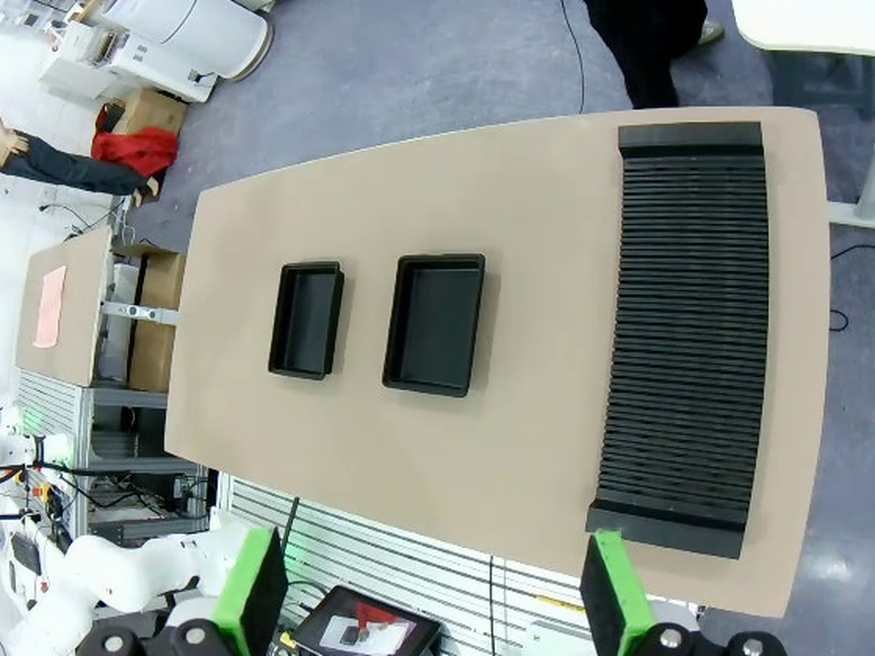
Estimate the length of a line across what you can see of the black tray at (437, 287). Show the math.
Real size ≈ 12.4 cm
Opposite edges: (392, 316), (476, 327)
Size in pixels = √((476 - 392)² + (327 - 316)²) = 85 px
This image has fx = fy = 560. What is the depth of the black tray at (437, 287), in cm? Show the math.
Distance from the camera = focal length × real size / size in pixels = 560 × 12.4 / 85 = 81.7 cm
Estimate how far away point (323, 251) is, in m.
0.92
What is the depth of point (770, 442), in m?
0.53
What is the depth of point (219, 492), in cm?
126.6
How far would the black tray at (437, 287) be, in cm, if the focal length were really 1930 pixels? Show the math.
Distance from the camera = focal length × real size / size in pixels = 1930 × 12.4 / 85 = 281.6 cm
